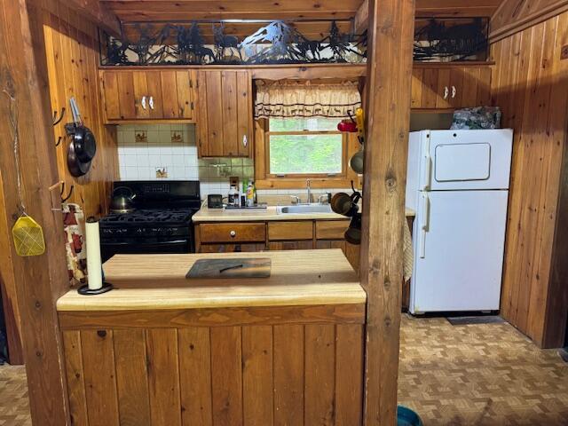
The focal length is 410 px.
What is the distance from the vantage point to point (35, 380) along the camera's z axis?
4.71 ft

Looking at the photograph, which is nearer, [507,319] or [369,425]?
[369,425]

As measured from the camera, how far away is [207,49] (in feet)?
11.4

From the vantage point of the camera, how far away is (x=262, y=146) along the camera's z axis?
3.80 m

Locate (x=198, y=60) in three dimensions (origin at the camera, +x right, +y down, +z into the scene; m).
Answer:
(-0.72, -1.27, 3.45)

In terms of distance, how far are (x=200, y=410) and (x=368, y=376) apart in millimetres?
627

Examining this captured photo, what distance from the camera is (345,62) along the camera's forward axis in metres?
3.42

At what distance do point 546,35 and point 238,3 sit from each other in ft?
7.19

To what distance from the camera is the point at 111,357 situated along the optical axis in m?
1.47

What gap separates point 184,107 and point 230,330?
7.81 ft

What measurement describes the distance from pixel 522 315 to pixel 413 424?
6.08 ft

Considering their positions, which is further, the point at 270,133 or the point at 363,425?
the point at 270,133

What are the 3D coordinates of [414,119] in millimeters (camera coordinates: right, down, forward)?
(1187, -849, 3746)

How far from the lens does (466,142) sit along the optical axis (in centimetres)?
309

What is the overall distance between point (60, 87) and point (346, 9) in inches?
85.1

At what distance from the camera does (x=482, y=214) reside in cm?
321

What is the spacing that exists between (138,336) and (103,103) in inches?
98.6

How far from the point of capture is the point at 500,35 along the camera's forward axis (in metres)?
3.28

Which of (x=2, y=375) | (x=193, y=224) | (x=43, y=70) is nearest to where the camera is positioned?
(x=43, y=70)

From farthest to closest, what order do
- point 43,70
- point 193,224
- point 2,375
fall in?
point 193,224 → point 2,375 → point 43,70

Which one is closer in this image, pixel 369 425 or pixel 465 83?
pixel 369 425

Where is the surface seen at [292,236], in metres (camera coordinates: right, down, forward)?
(0.07, 0.19, 3.28)

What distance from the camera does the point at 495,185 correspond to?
317 centimetres
